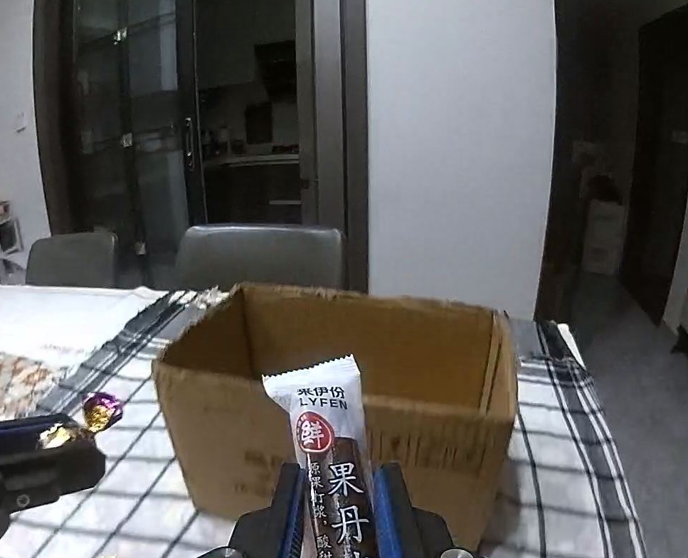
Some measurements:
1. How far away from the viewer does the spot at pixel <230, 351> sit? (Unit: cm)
37.9 centimetres
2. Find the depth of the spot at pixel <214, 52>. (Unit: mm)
3432 millimetres
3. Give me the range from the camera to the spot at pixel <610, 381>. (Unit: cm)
173.3 centimetres
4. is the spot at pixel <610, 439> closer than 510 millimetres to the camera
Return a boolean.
true
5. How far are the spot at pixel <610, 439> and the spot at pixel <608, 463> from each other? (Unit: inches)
1.4 inches
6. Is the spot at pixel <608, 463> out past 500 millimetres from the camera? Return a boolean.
false
